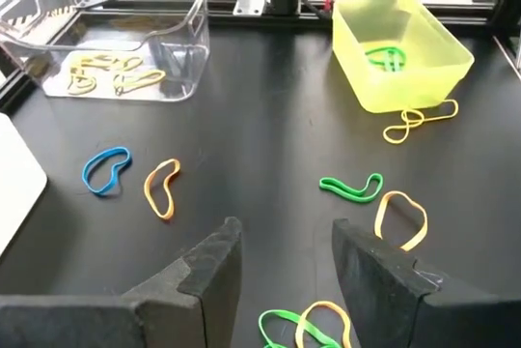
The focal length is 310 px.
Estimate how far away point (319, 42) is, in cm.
51.3
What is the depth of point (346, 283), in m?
0.092
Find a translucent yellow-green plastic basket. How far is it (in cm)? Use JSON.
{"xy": [374, 23], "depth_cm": 49.6}
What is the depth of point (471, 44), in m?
0.498
